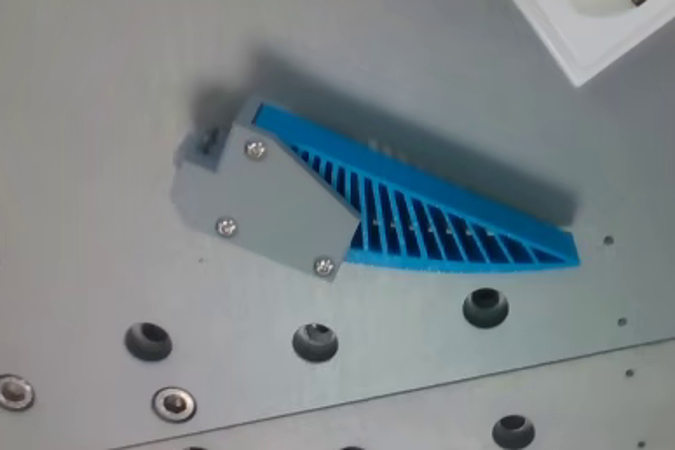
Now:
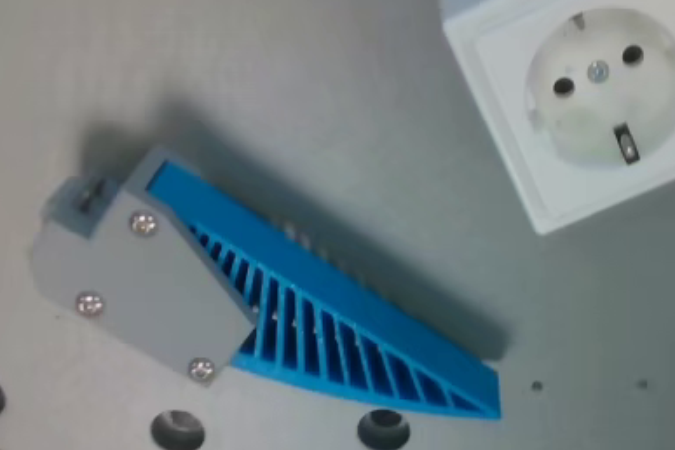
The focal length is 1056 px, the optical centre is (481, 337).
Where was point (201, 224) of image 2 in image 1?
[300, 143]
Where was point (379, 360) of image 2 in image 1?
[467, 233]
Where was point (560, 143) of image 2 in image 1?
[578, 3]
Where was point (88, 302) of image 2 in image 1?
[224, 226]
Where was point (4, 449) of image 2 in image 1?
[178, 385]
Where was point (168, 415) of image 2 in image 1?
[304, 332]
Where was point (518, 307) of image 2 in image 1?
[578, 172]
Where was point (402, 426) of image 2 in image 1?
[500, 305]
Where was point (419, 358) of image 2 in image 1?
[501, 225]
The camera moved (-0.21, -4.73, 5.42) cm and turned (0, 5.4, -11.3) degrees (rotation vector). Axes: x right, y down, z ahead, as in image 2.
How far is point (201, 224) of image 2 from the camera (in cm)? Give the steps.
Same point in image 1: (300, 143)
Lens distortion: small
Corrected for the turn = (300, 143) rotated by (0, -5.4, 11.3) degrees = (239, 97)
Shift in y = 97 - 224 = -127 px
Pixels from centre = 97 - 337 = -240 px
Depth = (focal length * move down - pixels from centre * move ahead) / shift = (1056 * (-4.73) - (-240) * 5.42) / (-127) = (-4994.88 - (-1300.8)) / (-127) = -3694.08 / (-127) = 29.1 cm
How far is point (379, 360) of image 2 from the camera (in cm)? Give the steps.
Same point in image 1: (467, 233)
Lens distortion: small
Corrected for the turn = (467, 233) rotated by (0, -5.4, 11.3) degrees = (389, 222)
Shift in y = 222 - 360 = -138 px
Pixels from centre = 222 - 337 = -115 px
Depth = (focal length * move down - pixels from centre * move ahead) / shift = (1056 * (-4.73) - (-115) * 5.42) / (-138) = (-4994.88 - (-623.3)) / (-138) = -4371.58 / (-138) = 31.7 cm
